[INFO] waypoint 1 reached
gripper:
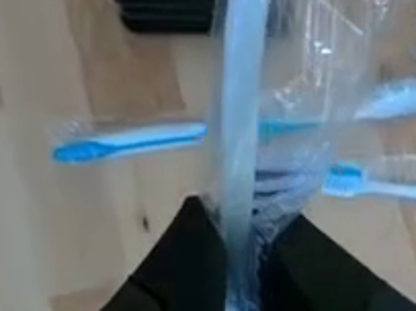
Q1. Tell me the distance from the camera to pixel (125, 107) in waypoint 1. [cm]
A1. 33.2 cm.

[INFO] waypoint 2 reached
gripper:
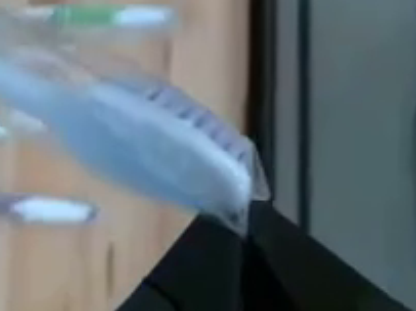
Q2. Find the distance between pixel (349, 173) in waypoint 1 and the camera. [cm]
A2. 32.3 cm.

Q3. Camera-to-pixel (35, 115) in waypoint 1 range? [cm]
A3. 33.4 cm.

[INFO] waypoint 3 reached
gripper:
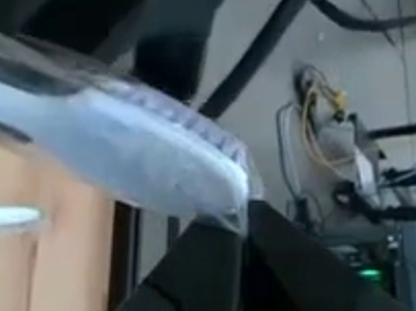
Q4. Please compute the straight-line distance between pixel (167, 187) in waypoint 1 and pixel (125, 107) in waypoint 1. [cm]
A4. 4.5 cm.

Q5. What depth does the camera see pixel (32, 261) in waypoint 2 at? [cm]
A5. 40.8 cm.

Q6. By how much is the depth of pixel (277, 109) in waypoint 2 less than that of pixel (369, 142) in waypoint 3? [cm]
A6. 343.6 cm.

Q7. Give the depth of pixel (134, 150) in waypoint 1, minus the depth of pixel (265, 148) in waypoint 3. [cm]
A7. -278.8 cm.

